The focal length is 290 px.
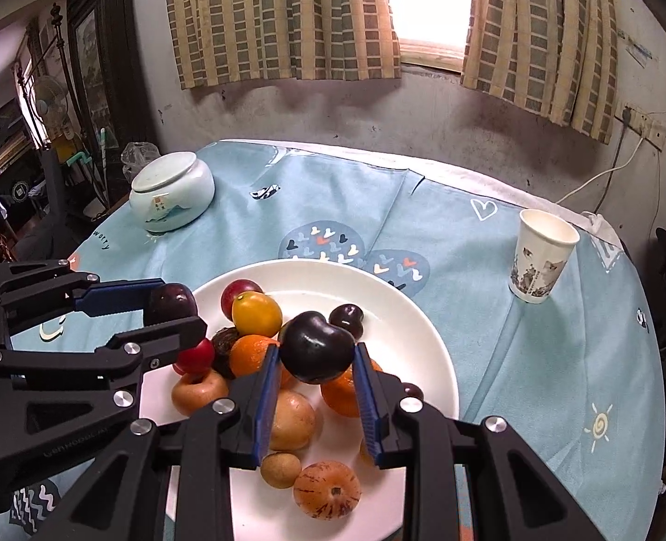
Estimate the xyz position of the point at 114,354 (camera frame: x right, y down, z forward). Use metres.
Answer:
(-0.080, 0.030, 0.079)

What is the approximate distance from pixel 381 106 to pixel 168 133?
1124mm

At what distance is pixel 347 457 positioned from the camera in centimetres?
17.1

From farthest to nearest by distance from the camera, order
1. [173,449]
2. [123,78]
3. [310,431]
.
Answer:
[123,78] > [310,431] > [173,449]

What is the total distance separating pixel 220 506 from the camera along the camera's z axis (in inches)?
1.60

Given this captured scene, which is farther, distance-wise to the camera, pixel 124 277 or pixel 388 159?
pixel 388 159

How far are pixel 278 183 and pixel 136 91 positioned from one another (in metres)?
1.327

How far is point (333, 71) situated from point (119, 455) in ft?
3.002

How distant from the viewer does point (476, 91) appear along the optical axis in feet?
2.136

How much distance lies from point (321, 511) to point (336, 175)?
42.1cm

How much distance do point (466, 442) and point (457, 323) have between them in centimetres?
19.9

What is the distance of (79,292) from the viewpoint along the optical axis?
102 mm

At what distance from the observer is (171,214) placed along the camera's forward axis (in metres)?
0.342

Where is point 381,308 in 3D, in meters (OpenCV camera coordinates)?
(0.042, 0.032, 0.242)

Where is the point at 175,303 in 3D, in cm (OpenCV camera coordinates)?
(-8.0, 1.6, 12.9)

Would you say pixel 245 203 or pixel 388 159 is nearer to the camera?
pixel 245 203

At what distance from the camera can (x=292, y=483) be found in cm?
14.6

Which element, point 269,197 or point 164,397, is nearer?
point 164,397

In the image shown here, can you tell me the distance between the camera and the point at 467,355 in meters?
0.225

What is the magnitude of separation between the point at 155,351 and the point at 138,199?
0.330m

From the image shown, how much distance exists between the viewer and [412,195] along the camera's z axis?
0.383 m

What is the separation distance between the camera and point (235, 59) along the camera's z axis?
78.9 centimetres

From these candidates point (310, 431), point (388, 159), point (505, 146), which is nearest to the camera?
point (310, 431)
